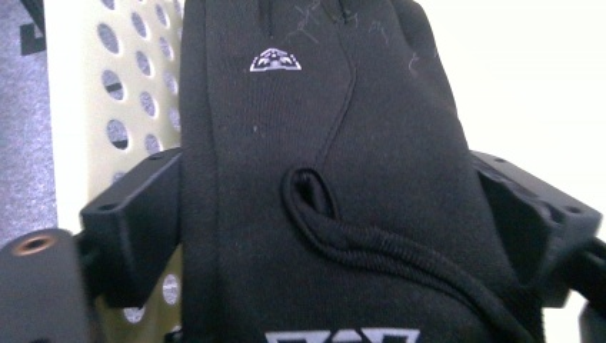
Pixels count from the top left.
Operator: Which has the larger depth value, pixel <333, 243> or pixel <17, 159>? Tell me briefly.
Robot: It's pixel <17, 159>.
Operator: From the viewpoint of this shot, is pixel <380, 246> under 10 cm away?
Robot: yep
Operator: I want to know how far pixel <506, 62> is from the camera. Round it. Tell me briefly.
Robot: Estimated at 14 cm.
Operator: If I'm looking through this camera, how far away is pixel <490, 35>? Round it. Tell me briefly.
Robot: About 14 cm.
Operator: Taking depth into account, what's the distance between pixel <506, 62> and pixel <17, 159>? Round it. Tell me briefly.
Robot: Estimated: 92 cm.
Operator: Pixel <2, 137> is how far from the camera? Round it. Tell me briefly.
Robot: I'd estimate 70 cm.
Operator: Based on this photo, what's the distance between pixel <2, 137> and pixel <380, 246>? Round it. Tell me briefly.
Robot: My estimate is 95 cm.
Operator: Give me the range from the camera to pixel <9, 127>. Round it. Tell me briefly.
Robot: The depth is 70 cm.
